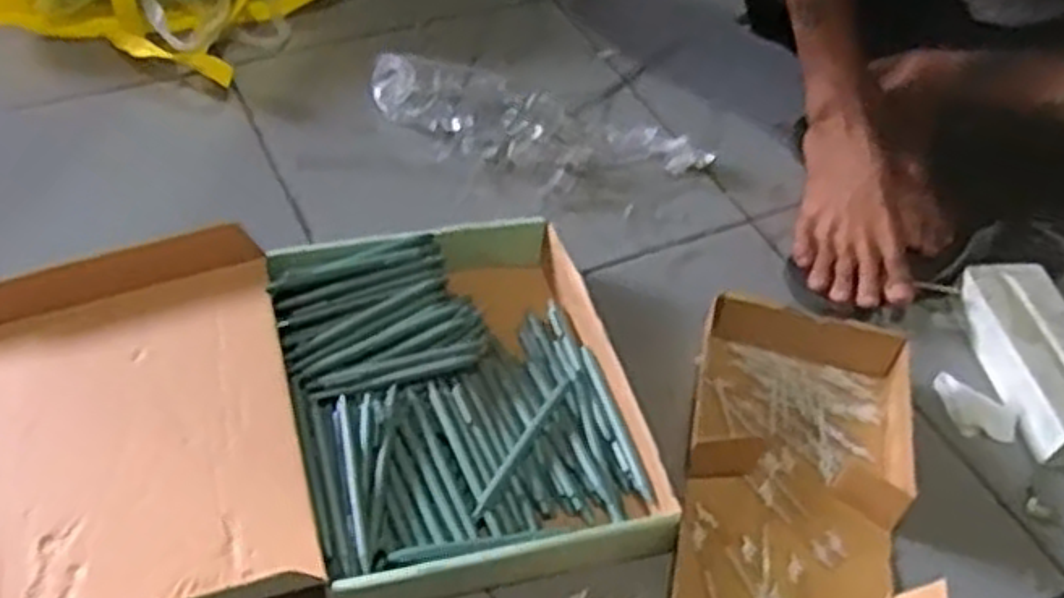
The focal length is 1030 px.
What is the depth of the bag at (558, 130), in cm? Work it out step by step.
Edge pixels: (375, 63), (706, 172)
Real span: about 35.5 cm
Span in pixels = sqrt((706 - 375)^2 + (172 - 63)^2) = 348 px
Depth = focal length * real span / span in pixels = 1030 * 35.5 / 348 = 105.1 cm
